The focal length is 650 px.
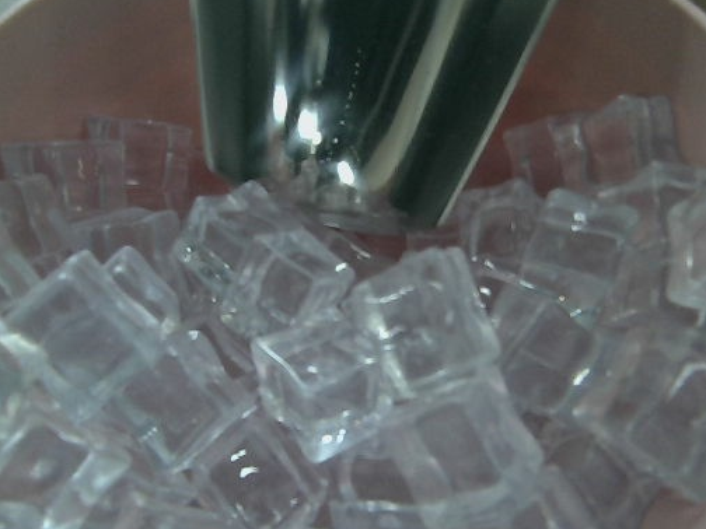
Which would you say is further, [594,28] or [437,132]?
[594,28]

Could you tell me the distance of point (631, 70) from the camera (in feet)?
0.603

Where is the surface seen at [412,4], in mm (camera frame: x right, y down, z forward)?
(12, -51, 128)

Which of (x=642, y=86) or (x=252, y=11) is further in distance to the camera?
(x=642, y=86)

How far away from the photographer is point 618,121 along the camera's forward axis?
0.182 meters

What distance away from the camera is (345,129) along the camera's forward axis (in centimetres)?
15.5

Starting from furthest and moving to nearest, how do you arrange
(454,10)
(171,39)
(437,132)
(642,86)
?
(171,39) → (642,86) → (437,132) → (454,10)

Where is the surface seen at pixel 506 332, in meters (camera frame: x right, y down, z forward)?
(0.035, 0.016, 0.151)

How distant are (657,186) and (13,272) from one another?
157mm

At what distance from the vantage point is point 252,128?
0.536 feet

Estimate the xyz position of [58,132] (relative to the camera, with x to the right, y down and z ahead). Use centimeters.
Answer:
(-8.6, -3.8, 18.7)

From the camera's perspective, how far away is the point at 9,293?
14.3 cm

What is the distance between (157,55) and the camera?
0.202 meters

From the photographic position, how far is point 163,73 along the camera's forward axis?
0.674 ft

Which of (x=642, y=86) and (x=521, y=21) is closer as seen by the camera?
(x=521, y=21)

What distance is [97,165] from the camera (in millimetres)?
185

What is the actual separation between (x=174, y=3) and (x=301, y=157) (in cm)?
7.4

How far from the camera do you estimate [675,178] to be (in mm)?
167

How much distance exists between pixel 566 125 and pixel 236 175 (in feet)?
0.317

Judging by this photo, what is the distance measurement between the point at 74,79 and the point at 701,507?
0.618 ft

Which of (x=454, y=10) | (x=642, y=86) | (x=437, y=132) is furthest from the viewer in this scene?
(x=642, y=86)

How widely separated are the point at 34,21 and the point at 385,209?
10.8 cm
